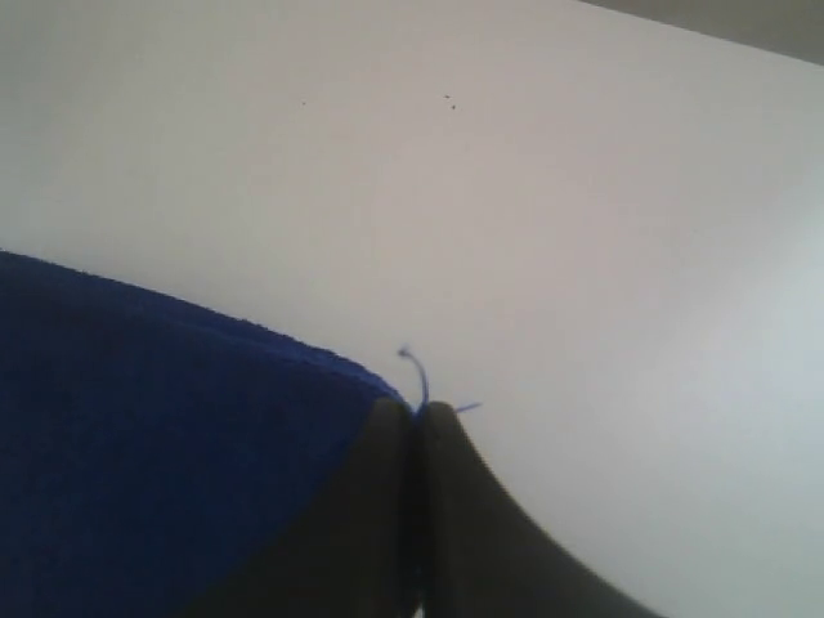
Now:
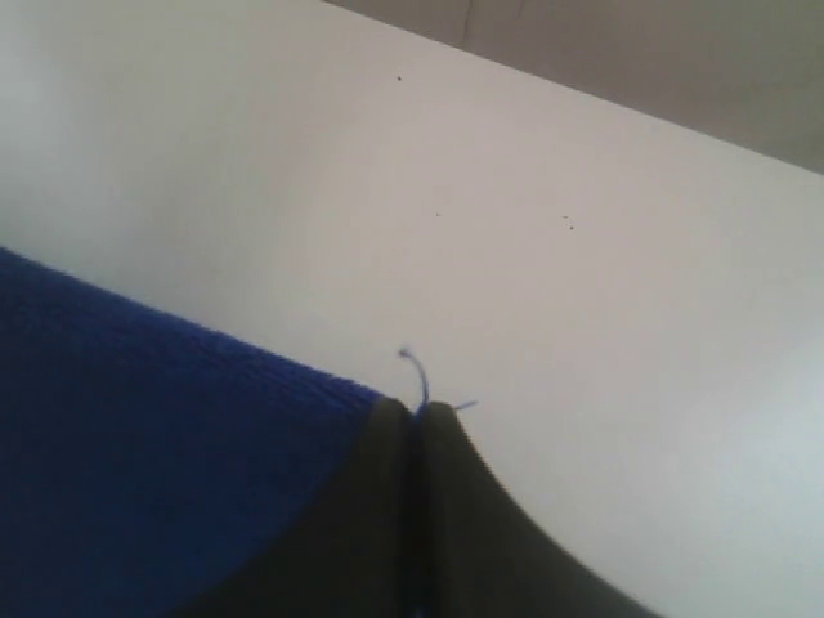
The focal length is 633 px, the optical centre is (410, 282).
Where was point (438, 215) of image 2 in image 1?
[306, 107]
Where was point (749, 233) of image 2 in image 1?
[645, 101]
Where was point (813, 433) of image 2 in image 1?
[717, 292]
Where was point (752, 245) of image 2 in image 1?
[648, 112]
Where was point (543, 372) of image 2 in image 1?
[427, 258]
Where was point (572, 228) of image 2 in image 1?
[455, 110]
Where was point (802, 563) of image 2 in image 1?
[712, 423]
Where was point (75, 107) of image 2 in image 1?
out of view
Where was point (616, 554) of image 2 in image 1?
[509, 434]
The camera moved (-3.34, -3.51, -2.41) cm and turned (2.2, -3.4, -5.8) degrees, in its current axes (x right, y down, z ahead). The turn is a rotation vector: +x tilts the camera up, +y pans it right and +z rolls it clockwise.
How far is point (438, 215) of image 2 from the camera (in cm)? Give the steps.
In image 1: (306, 107)
Lens distortion: small
Corrected for the turn = (306, 107) rotated by (-2.2, 3.4, 5.8) degrees = (362, 126)
Disparity in y = 126 − 215 = -89 px
Pixels from centre = 126 − 282 = -156 px
Depth = (focal length × move down − pixels from centre × move ahead) ÷ disparity = (633 × (-3.51) − (-156) × (-2.41)) ÷ (-89) = (-2221.83 − 375.96) ÷ (-89) = -2597.79 ÷ (-89) = 29.2 cm
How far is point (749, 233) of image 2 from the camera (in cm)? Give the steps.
In image 1: (645, 101)
Lens distortion: small
Corrected for the turn = (645, 101) rotated by (-2.2, 3.4, 5.8) degrees = (703, 150)
Disparity in y = 150 − 233 = -83 px
Pixels from centre = 150 − 282 = -132 px
Depth = (focal length × move down − pixels from centre × move ahead) ÷ disparity = (633 × (-3.51) − (-132) × (-2.41)) ÷ (-83) = (-2221.83 − 318.12) ÷ (-83) = -2539.95 ÷ (-83) = 30.6 cm
